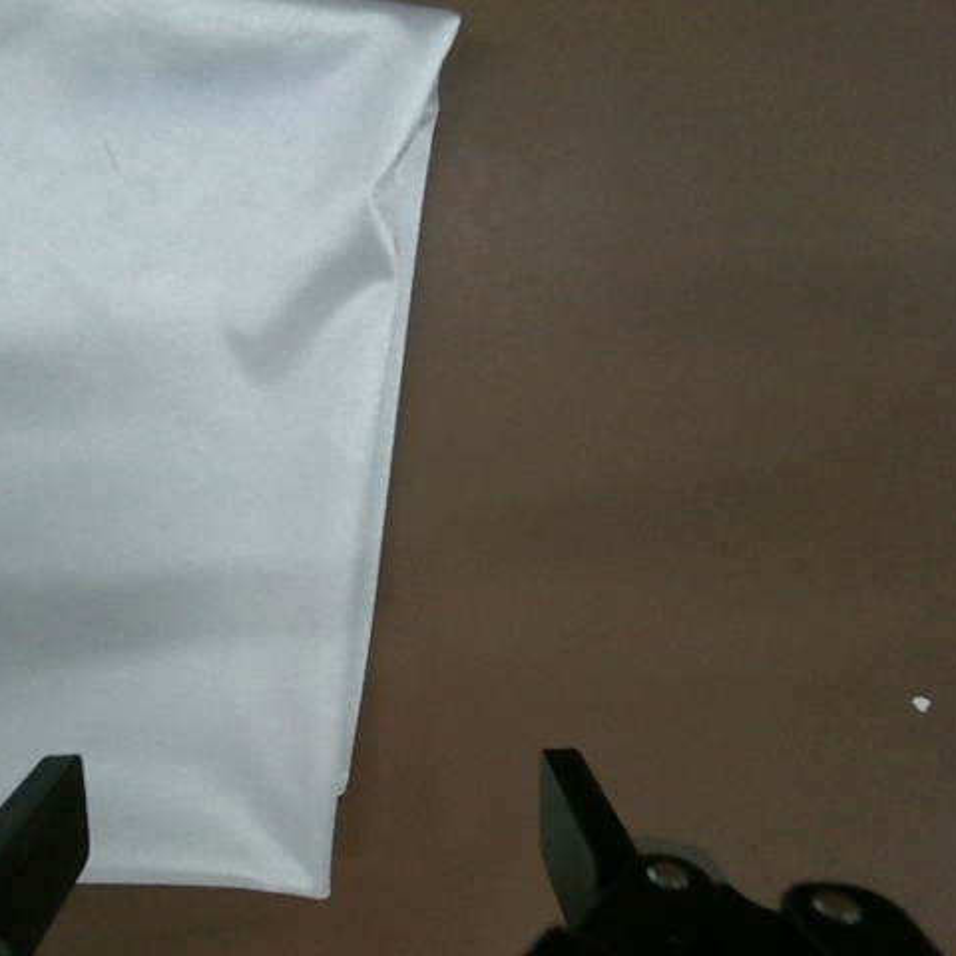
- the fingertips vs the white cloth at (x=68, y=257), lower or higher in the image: Lower.
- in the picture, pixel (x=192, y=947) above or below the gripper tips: Below.
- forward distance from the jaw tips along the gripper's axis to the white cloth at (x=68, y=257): 12.2 centimeters.
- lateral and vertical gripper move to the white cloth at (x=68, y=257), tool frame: 9.3 centimeters to the left and 12.5 centimeters up.
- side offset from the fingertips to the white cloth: 9.3 centimeters to the left.
